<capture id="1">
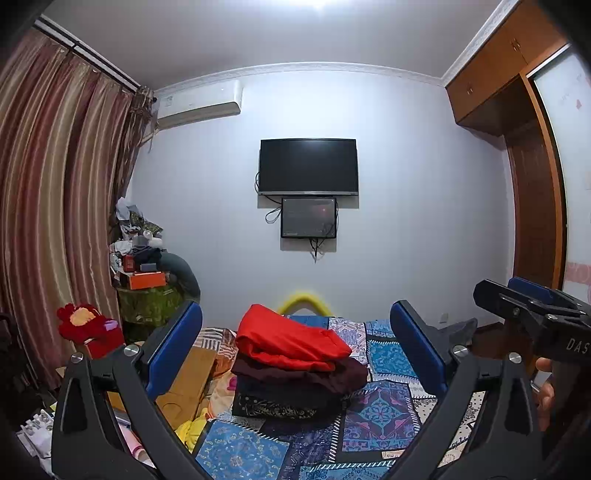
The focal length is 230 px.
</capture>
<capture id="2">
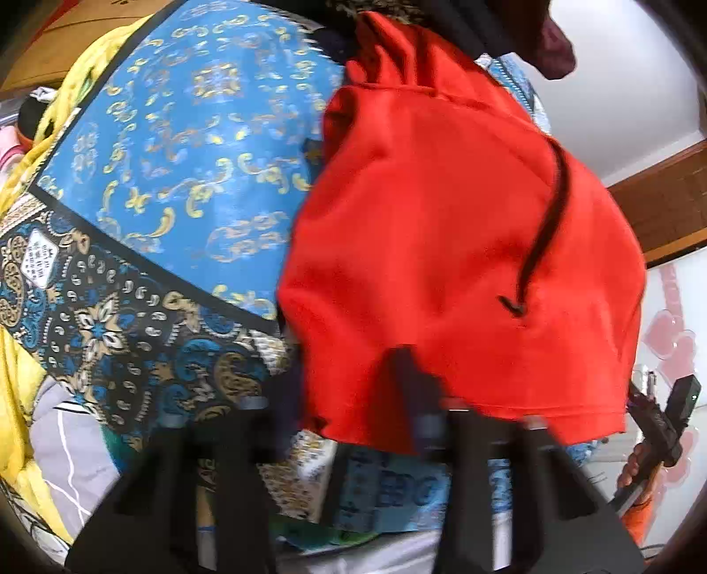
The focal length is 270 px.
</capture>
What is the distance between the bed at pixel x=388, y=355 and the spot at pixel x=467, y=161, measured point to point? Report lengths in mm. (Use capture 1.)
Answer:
1836 millimetres.
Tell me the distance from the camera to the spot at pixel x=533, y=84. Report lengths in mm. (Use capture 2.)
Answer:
960 millimetres.
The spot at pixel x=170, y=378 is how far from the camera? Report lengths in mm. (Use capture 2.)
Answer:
95 millimetres.
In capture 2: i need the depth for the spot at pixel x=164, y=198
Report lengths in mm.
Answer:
100 millimetres.
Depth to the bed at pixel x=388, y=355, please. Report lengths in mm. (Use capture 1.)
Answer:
736 millimetres.
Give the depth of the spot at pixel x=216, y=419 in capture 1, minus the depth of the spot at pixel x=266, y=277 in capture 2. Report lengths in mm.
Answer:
264 millimetres.
